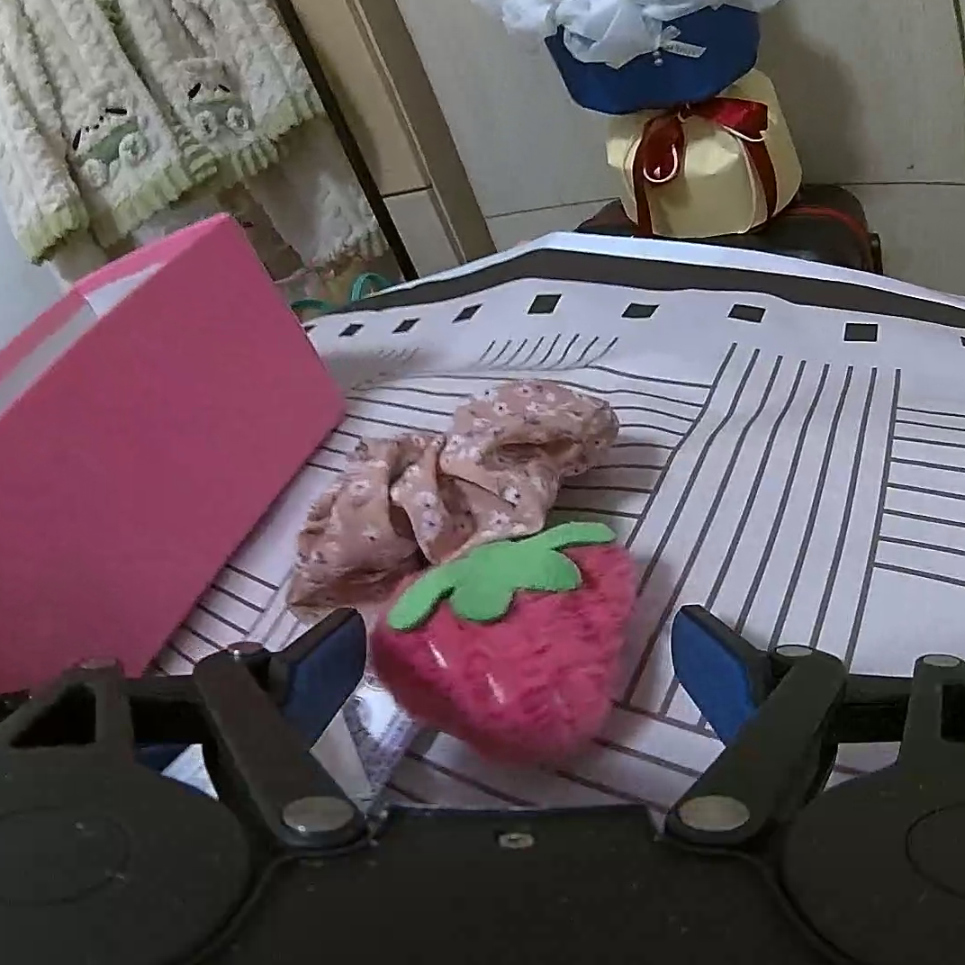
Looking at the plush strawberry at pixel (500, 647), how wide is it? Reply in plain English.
roughly 5.1 cm

